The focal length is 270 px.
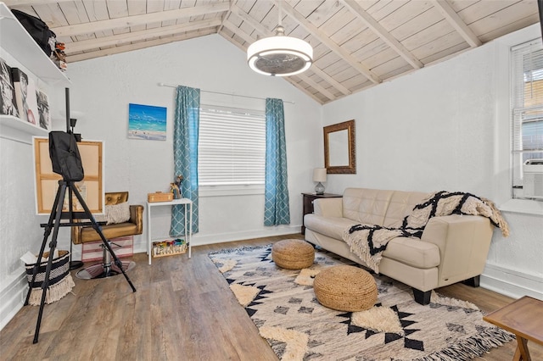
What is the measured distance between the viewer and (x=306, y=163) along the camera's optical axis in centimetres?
491

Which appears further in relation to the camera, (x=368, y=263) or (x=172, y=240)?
(x=172, y=240)

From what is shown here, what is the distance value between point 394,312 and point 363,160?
8.23 ft

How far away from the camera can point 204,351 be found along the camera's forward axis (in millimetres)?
1661

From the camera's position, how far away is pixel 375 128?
3908 millimetres

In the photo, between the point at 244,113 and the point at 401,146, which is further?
the point at 244,113

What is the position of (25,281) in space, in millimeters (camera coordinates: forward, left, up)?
(2271, 2109, -868)

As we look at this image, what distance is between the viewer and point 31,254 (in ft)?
7.82

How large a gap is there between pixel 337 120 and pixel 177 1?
2.94m

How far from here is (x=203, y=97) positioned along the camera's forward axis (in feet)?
13.5

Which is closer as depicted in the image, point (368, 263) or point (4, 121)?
point (4, 121)

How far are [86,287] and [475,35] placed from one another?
14.9 ft

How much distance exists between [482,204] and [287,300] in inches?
76.9

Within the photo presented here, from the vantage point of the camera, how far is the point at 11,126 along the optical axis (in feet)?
6.96

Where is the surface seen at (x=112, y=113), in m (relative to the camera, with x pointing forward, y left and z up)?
(3.59, 2.15, 0.91)

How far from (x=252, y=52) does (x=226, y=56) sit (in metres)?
2.47

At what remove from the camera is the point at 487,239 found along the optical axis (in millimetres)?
2438

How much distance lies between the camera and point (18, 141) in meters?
2.29

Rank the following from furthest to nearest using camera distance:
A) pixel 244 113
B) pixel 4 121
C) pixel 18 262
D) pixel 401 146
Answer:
pixel 244 113, pixel 401 146, pixel 18 262, pixel 4 121

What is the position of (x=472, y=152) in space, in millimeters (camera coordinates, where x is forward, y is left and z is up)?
(2754, -2082, 286)

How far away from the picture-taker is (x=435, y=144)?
311 cm

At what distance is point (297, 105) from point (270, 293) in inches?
136

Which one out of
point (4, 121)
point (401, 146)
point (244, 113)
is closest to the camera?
point (4, 121)
